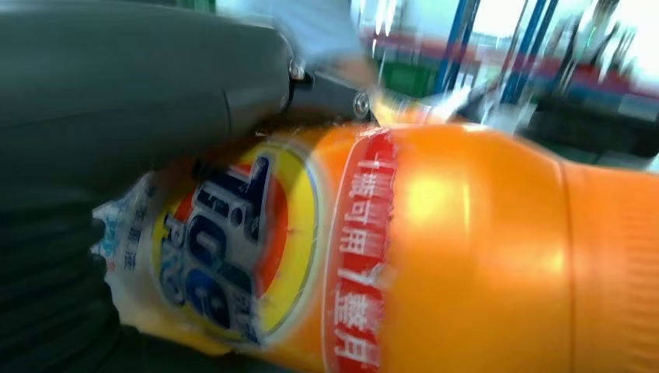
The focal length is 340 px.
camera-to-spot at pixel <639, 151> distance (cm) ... 65.8
